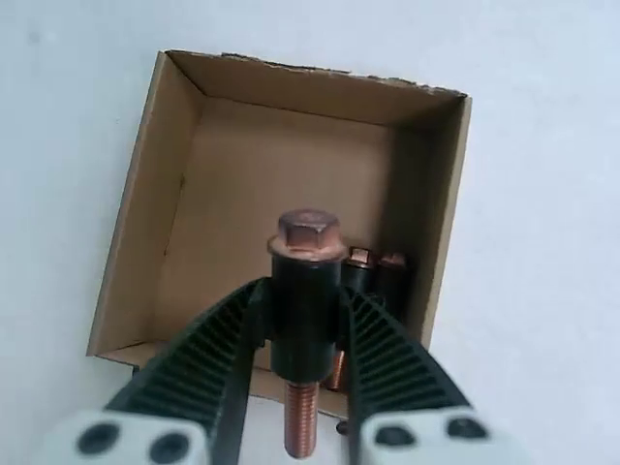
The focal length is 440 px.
- the cardboard box at (146, 222) depth value (centimetres): 23.1
- point (456, 153) distance from lens (centimetres): 19.3
- point (480, 201) observed depth (centimetres): 24.7
